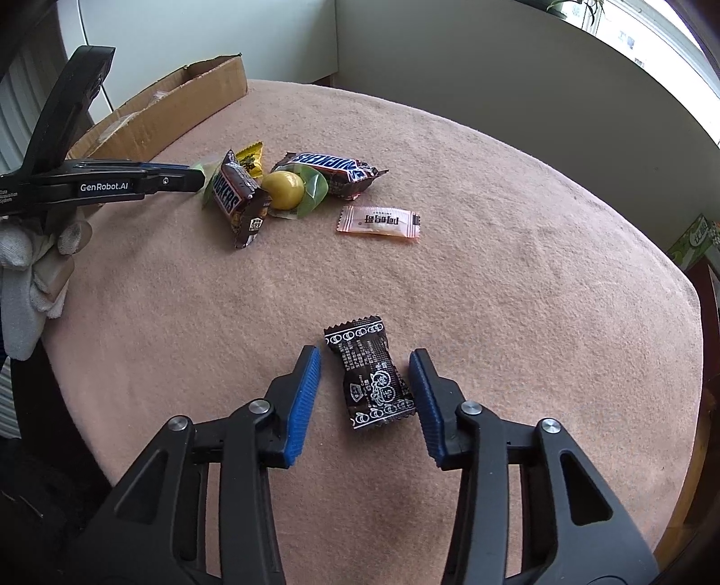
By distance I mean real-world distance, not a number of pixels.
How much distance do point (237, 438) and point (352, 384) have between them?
0.057m

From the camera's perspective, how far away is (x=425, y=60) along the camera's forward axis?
1.670 ft

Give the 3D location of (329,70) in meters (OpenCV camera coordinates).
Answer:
(-0.095, -0.624, 0.634)

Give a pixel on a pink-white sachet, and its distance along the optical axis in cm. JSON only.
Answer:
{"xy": [378, 221], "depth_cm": 16.3}

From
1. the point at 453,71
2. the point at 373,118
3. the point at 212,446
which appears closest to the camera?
the point at 212,446

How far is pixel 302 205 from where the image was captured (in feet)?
0.556

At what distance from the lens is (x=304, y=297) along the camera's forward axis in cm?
14.2

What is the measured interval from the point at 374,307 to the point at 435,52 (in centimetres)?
68.4

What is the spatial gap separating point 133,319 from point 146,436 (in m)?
0.075

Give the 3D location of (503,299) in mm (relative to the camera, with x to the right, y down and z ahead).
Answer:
(80, 9, 141)

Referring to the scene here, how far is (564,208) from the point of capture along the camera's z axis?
0.593 ft

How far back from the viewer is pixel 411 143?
0.214 m

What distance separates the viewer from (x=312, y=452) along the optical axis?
0.103 meters

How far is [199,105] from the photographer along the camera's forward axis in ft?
0.795

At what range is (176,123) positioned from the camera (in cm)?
23.0

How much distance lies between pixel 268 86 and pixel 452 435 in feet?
1.401

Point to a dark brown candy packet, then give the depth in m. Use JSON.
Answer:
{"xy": [371, 374], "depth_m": 0.112}

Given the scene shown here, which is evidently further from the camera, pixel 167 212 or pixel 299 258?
pixel 167 212

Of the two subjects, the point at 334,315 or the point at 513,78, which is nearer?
the point at 334,315
